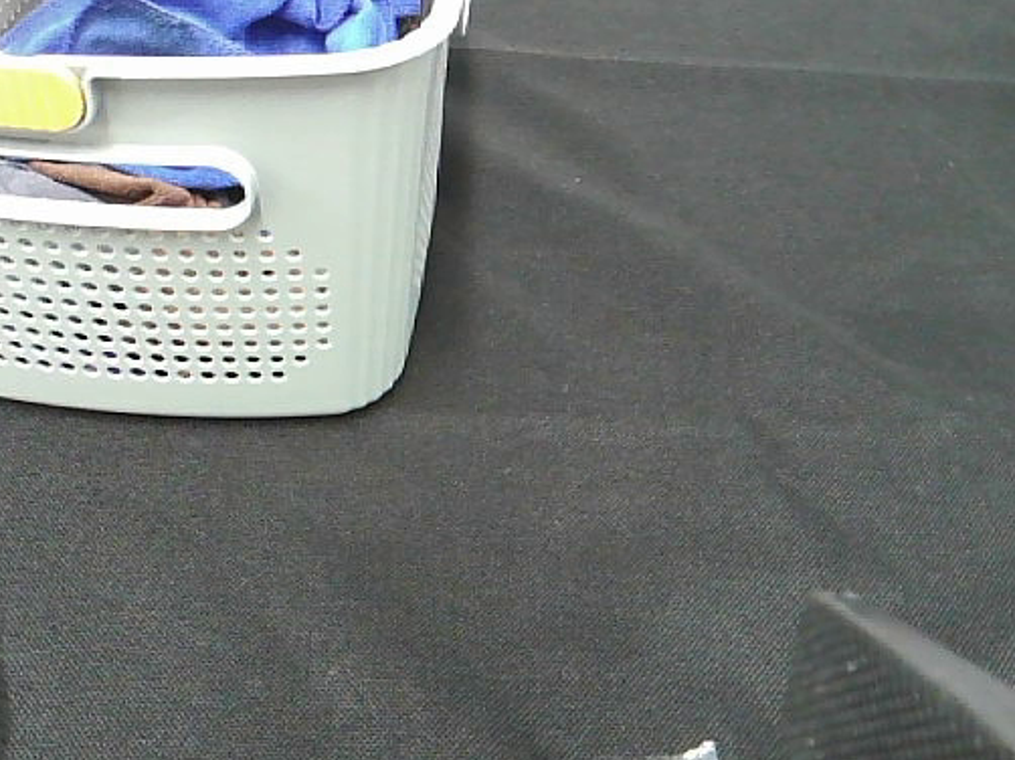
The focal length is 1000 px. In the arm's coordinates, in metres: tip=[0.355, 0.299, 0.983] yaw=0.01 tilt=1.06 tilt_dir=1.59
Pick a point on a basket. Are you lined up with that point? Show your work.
Basket: at (162, 308)
Going straight down, the gripper lands: below the picture
Error right in the picture: about -0.092 m
Error up in the picture: about 0.234 m
Picture right, in the arm's axes = (cos(yaw), sin(yaw)) = (cos(0.01), sin(0.01)) = (1.000, 0.010)
Picture up, in the arm's axes = (-sin(yaw), cos(yaw)) = (-0.010, 1.000)
Move = error right * picture right + error up * picture up = -0.092 * (1.000, 0.010) + 0.234 * (-0.010, 1.000) = (-0.094, 0.233) m
New position = tip + move = (0.355, 0.299) + (-0.094, 0.233) = (0.261, 0.532) m
Distance to move = sqrt((-0.094)^2 + 0.233^2) = 0.251 m
Lined up (within 0.02 m)? 0.251 >= 0.02, so no
